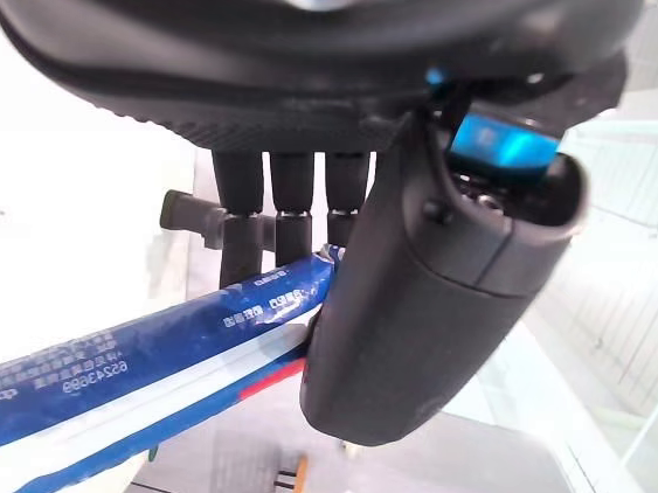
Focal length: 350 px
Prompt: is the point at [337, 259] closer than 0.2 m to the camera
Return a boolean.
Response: true

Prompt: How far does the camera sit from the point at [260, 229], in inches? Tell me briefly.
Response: Seen from the camera, the point at [260, 229] lies at a depth of 5.7 in.

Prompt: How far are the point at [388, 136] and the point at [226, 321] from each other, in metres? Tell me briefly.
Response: A string stretched from the point at [388, 136] to the point at [226, 321] would measure 0.062 m.

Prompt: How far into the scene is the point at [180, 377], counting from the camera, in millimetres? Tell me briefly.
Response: The point at [180, 377] is at a depth of 82 mm.

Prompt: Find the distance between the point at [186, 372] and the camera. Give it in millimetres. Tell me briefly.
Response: Relative to the camera, the point at [186, 372] sits at a depth of 83 mm.

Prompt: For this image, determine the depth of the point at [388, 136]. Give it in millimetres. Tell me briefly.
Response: From the viewpoint of this photo, the point at [388, 136] is 67 mm away.

